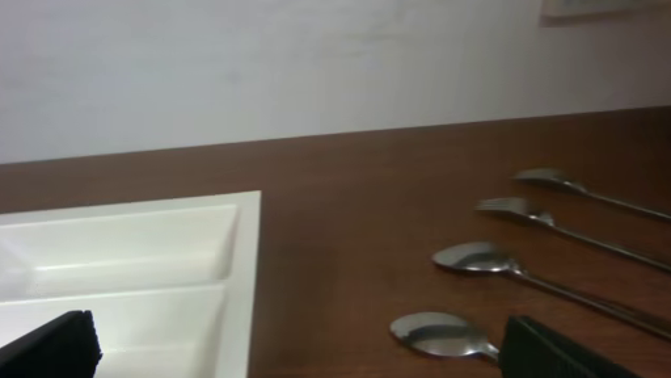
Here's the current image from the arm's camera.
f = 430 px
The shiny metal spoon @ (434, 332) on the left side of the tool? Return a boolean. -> False
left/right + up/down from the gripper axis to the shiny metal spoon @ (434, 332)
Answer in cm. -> Right: 9.7 cm, down: 15.1 cm
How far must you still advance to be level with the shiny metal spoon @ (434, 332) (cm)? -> 15.5 cm
